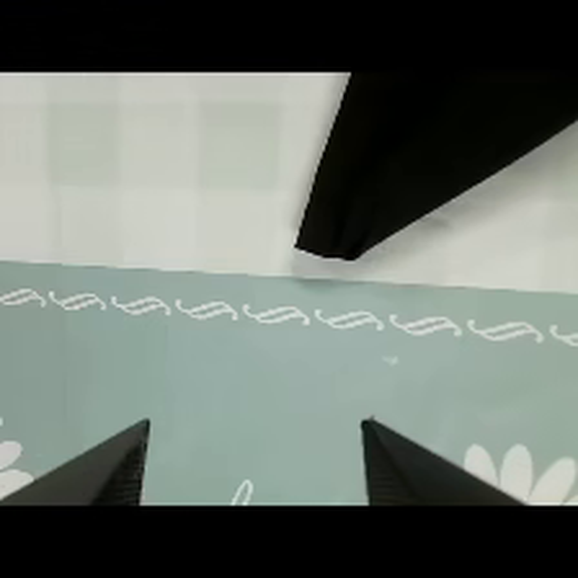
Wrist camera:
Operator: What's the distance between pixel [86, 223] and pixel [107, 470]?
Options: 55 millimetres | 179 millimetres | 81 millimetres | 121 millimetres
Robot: 179 millimetres
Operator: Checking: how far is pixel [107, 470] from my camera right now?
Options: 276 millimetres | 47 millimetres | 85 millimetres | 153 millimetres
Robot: 153 millimetres
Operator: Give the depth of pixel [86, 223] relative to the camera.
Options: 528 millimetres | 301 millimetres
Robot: 301 millimetres
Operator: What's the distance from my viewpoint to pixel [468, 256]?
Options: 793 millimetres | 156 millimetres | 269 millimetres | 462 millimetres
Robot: 269 millimetres
